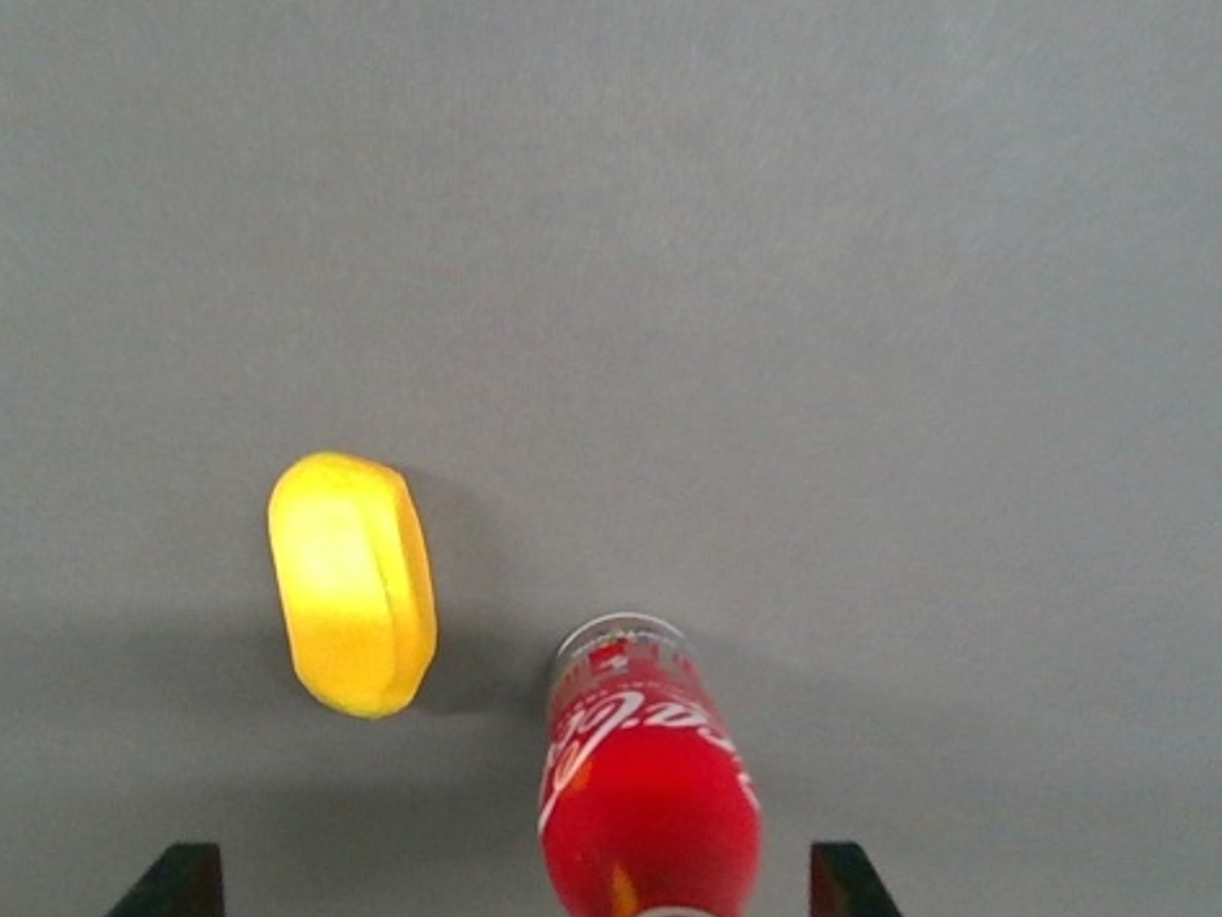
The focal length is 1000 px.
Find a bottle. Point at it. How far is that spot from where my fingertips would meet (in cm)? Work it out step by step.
Where the fingertips would meet: at (504, 862), depth ≈ 15.5 cm
Bottle: at (649, 822), depth ≈ 18.7 cm
Forward = object depth - fingertip depth = 18.7 - 15.5 = 3.2 cm
Right of the fingertips ≈ 2.5 cm
Down from the fingertips ≈ 0.3 cm
Straight-line distance = √(forward² + right² + down²) = √(3.2² + 2.5² + 0.3²) = 4.1 cm
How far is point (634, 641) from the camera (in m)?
0.290
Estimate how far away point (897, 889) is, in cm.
34.7
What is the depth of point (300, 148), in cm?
30.2
